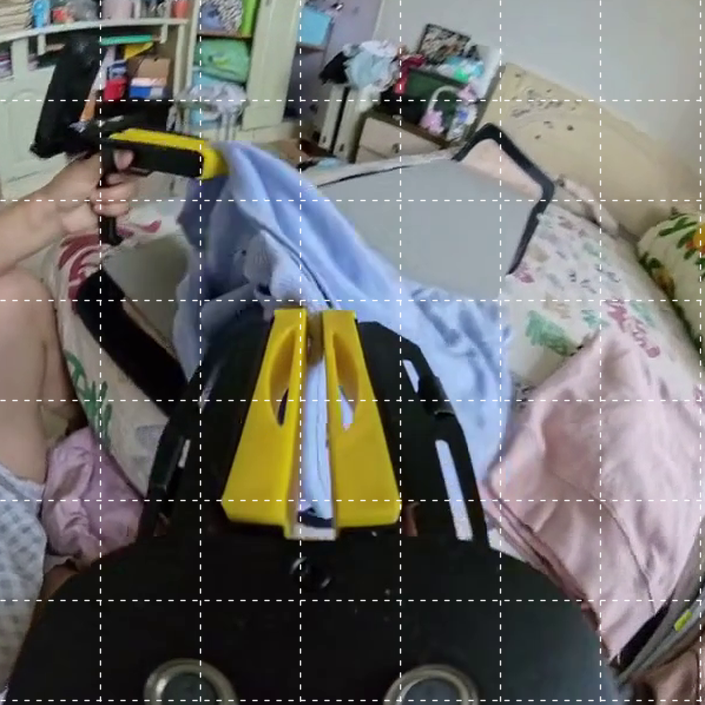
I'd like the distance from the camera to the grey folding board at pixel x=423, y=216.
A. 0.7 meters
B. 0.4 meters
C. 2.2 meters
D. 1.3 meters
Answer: A
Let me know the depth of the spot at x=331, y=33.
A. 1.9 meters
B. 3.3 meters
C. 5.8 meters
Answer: A
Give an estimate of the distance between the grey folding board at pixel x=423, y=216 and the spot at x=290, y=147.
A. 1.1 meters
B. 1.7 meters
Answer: B
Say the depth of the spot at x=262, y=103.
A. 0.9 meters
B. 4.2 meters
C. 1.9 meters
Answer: C
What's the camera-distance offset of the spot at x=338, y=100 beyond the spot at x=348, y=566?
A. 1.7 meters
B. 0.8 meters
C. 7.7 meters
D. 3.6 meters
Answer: A
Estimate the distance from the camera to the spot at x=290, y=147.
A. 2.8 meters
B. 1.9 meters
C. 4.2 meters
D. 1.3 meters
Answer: B
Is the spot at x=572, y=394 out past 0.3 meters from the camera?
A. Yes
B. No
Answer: A
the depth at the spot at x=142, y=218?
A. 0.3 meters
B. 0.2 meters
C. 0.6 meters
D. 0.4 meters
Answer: D
